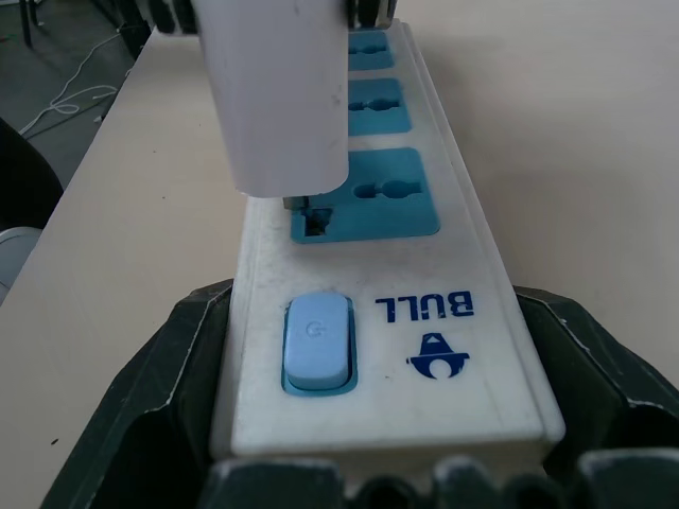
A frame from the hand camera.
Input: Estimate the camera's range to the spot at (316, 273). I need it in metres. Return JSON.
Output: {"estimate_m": 0.081}
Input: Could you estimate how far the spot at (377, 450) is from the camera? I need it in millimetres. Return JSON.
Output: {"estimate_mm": 62}
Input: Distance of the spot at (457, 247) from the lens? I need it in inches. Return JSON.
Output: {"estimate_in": 3.2}
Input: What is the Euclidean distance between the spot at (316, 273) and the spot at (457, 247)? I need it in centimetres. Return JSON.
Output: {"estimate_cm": 2.8}
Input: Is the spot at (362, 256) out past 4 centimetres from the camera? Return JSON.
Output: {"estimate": true}
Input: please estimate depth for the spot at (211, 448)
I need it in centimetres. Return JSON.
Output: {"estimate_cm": 6.2}
